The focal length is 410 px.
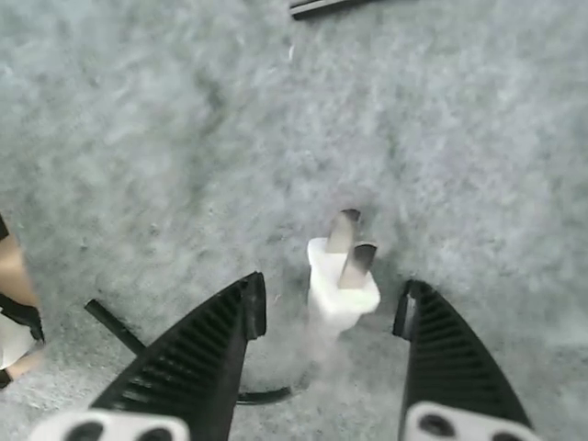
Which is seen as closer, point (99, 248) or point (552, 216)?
point (552, 216)

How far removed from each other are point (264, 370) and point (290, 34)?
4.62 inches

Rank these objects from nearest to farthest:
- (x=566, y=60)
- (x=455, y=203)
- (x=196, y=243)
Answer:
(x=566, y=60) < (x=455, y=203) < (x=196, y=243)

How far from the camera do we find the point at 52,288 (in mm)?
165

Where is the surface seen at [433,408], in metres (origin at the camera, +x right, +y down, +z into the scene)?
(0.024, 0.034, 0.076)

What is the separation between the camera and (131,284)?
5.98 inches

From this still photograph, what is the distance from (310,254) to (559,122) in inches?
2.76

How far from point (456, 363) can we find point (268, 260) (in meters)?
0.063

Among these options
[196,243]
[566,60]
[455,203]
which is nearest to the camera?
[566,60]

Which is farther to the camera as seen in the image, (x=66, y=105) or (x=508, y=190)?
(x=66, y=105)

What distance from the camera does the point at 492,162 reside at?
0.099 m

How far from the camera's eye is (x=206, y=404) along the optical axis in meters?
0.082

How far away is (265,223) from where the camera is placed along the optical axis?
124 mm

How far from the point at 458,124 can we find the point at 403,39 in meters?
0.023

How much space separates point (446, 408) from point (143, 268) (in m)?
0.109

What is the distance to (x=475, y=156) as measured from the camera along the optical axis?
99 millimetres

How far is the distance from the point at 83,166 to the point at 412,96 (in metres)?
0.102

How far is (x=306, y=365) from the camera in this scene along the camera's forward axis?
0.150m

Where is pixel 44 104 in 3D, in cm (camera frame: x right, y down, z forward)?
(-7.7, -3.5, 12.4)

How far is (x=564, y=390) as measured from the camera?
127 millimetres

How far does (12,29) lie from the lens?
4.50 inches

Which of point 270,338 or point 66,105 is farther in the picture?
point 270,338

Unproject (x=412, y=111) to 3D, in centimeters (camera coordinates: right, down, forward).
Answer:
(2.6, -2.6, 9.8)
